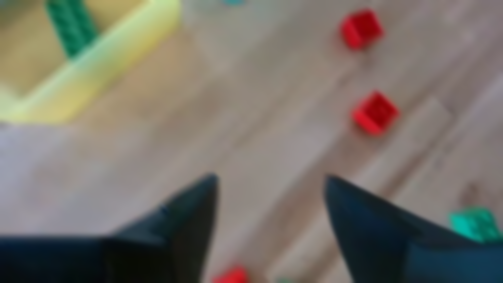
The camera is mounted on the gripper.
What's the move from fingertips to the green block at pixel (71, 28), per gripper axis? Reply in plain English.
To get to the green block at pixel (71, 28): 17.8 centimetres left, 7.6 centimetres up and 15.7 centimetres forward.

